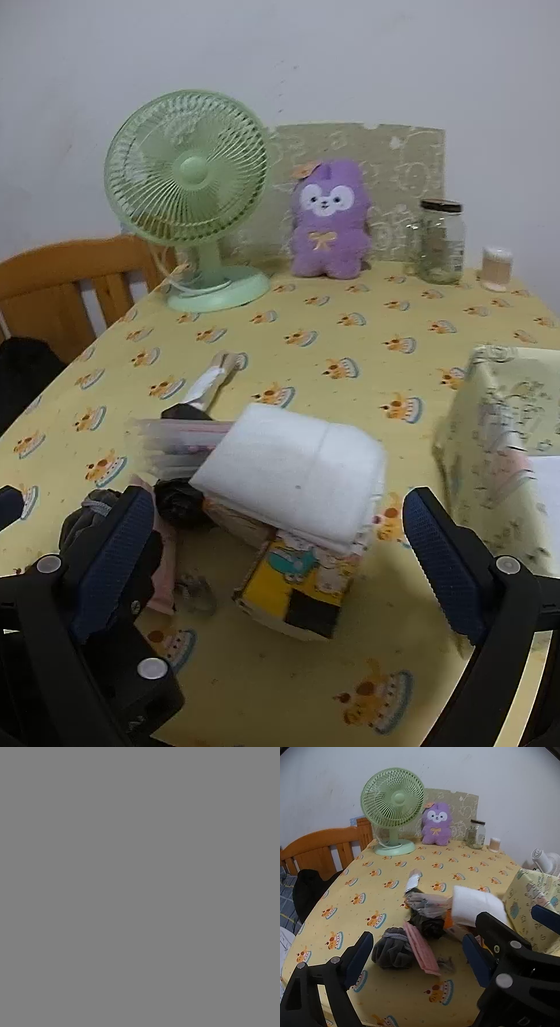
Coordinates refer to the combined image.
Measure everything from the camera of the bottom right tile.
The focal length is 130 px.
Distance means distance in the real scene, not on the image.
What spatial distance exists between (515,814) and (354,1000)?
0.990 metres

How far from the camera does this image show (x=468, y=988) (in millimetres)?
128

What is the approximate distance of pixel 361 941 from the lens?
88mm

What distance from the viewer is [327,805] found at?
0.519 m

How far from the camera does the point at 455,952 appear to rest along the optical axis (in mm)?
178

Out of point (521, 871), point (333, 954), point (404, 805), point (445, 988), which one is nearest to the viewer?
point (445, 988)

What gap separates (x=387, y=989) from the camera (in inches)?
5.08

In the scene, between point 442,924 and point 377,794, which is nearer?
point 442,924

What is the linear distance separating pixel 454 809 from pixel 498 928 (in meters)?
0.680

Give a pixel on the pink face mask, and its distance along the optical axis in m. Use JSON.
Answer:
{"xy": [423, 949], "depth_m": 0.156}

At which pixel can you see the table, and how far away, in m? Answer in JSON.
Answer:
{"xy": [377, 880], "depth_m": 0.335}

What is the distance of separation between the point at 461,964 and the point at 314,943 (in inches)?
9.98

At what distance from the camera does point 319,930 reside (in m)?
0.195

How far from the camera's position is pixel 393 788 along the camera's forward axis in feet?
1.018

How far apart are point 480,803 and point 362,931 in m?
0.759

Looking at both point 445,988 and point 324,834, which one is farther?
point 324,834

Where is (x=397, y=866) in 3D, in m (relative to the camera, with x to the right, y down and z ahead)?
(-0.068, -0.063, 0.404)

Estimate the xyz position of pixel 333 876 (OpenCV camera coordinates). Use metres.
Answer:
(-0.577, -0.084, 0.755)

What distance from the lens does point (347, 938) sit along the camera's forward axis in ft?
0.627

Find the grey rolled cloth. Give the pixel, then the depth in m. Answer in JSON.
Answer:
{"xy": [392, 952], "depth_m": 0.145}
